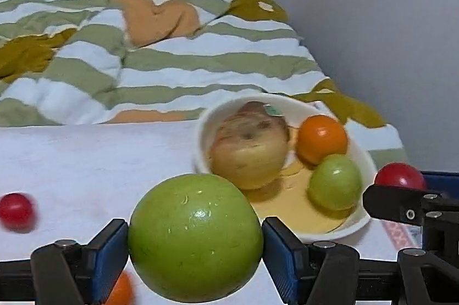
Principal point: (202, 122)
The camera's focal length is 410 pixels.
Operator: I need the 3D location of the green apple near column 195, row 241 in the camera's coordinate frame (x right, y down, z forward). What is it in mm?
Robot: (0, 34, 128)
